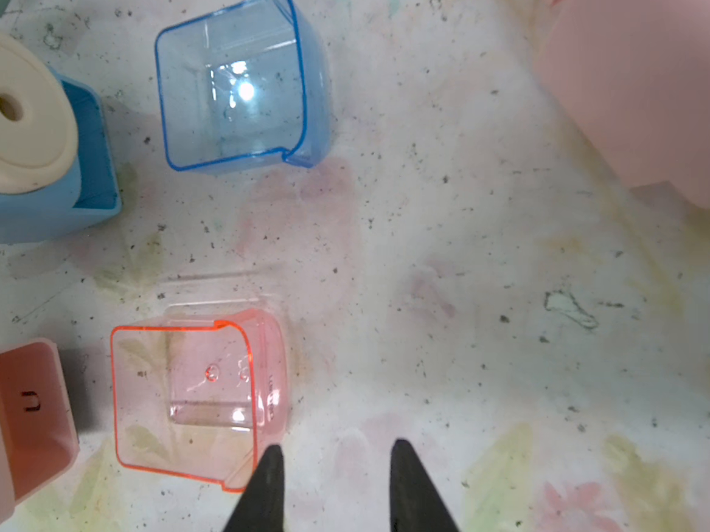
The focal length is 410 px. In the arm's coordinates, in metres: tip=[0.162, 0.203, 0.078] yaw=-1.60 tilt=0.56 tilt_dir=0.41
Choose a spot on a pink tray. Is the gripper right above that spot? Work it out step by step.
Pink tray: pixel (197, 401)
Spot straight below the gripper: (379, 379)
Gap right in the image ≈ -0.080 m
Gap up in the image ≈ -0.015 m
Image right, in the arm's axes = (cos(yaw), sin(yaw)) = (cos(-1.60), sin(-1.60)) = (-0.029, -1.000)
Image up, in the arm's axes = (-sin(yaw), cos(yaw)) = (1.000, -0.029)
Move = gap right × image right + gap up × image up = -0.080 × (-0.029, -1.000) + (-0.015) × (1.000, -0.029) = (-0.013, 0.080) m
New position = tip + move = (0.162, 0.203) + (-0.013, 0.080) = (0.149, 0.283) m
Length of the move = √((-0.013)² + 0.080²) = 0.081 m
Lined up (within 0.02 m)? 0.081 ≥ 0.02, so no
